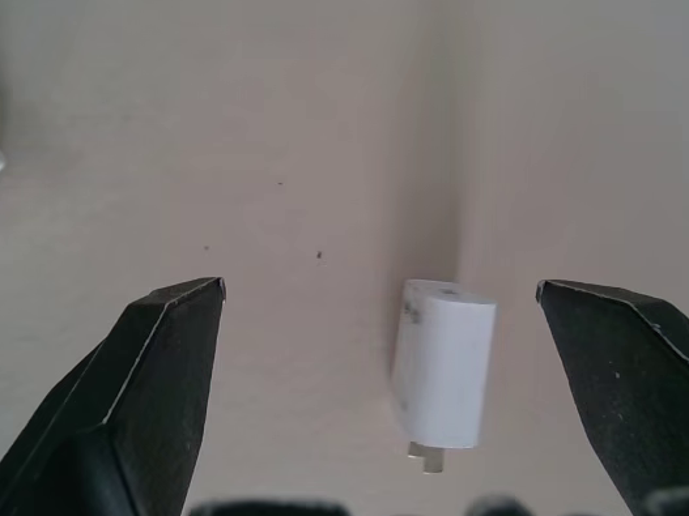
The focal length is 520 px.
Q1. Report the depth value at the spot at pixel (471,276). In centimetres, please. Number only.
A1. 20.1

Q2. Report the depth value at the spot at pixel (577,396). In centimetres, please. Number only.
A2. 9.0

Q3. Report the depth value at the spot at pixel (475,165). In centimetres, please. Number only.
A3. 20.3

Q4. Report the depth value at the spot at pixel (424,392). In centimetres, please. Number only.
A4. 16.8

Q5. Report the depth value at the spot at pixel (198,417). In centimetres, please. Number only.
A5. 8.5

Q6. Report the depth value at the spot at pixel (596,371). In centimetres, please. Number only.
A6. 8.4

